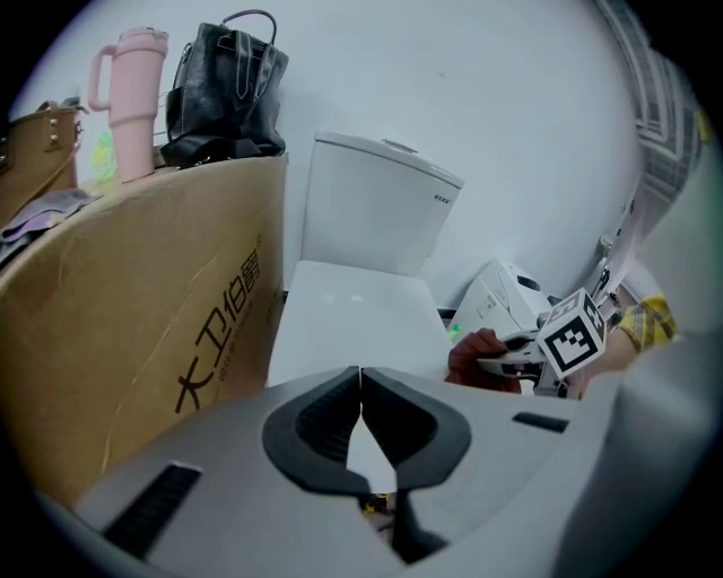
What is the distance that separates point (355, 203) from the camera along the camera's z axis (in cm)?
35.6

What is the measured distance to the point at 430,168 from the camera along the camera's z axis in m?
0.31

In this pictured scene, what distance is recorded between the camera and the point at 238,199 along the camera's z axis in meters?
0.22

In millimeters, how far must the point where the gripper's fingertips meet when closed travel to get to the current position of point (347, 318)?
213

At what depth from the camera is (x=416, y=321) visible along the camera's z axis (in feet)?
1.20

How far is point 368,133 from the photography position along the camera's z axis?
408 mm

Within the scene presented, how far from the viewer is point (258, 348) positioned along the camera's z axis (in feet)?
1.42

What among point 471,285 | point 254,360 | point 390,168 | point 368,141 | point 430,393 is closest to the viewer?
point 430,393

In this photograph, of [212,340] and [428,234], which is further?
[428,234]

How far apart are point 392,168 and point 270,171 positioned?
0.895 feet

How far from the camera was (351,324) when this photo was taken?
1.030 ft

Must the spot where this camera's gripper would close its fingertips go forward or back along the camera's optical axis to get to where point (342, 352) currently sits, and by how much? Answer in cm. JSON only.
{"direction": "forward", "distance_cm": 16.1}

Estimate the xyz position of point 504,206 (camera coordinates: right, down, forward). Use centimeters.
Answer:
(64.5, -36.9, 59.6)

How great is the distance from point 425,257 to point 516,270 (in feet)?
2.07

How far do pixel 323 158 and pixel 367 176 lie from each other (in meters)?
0.10

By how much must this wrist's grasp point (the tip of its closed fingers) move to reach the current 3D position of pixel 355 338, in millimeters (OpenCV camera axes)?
(-20, 38, 187)

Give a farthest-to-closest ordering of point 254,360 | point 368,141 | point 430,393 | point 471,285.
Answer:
point 471,285, point 254,360, point 368,141, point 430,393

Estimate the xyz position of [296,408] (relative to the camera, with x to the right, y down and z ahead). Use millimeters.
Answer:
(-28, 51, 61)

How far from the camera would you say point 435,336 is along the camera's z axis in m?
0.35

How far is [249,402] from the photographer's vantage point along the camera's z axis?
6.1cm

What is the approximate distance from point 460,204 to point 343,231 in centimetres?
51.6

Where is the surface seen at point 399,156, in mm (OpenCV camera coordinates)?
(76, -269, 294)

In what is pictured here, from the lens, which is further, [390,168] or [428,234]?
[428,234]

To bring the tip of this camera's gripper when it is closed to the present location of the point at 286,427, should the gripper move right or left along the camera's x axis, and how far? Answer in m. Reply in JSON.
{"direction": "left", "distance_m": 0.036}

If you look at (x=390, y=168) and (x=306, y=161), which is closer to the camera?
(x=390, y=168)

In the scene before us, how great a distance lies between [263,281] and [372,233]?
319 mm

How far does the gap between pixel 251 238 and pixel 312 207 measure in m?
0.15
